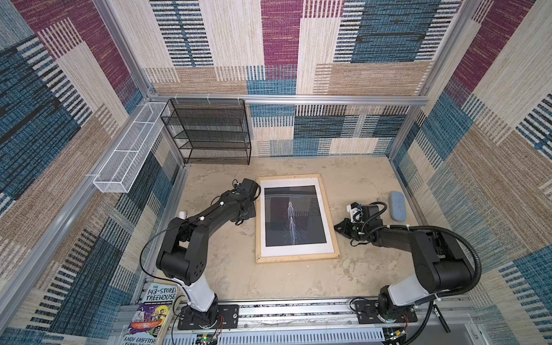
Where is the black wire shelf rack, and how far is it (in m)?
(205, 131), 1.128 m
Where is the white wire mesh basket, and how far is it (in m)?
(120, 174), 0.715 m
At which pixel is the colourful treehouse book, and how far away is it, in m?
(157, 303), 0.759 m
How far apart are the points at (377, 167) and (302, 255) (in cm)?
65.8
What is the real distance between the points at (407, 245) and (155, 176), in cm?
102.7
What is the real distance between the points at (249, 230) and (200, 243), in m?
0.495
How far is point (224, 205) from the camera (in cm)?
61.6
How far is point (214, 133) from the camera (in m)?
1.143
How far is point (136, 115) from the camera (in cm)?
85.5
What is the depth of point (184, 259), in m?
0.474
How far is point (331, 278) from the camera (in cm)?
83.2
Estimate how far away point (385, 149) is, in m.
1.254
